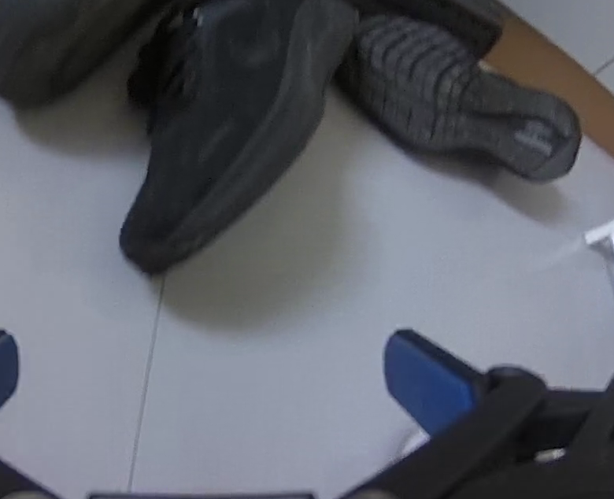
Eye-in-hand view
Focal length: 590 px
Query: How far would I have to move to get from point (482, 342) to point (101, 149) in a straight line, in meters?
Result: 0.380
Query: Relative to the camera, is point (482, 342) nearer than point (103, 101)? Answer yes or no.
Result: no
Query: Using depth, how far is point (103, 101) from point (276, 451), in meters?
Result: 0.273
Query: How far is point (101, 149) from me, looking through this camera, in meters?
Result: 0.374
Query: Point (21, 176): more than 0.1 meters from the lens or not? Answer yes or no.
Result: yes
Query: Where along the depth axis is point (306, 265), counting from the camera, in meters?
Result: 0.443
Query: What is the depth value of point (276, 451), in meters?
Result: 0.379
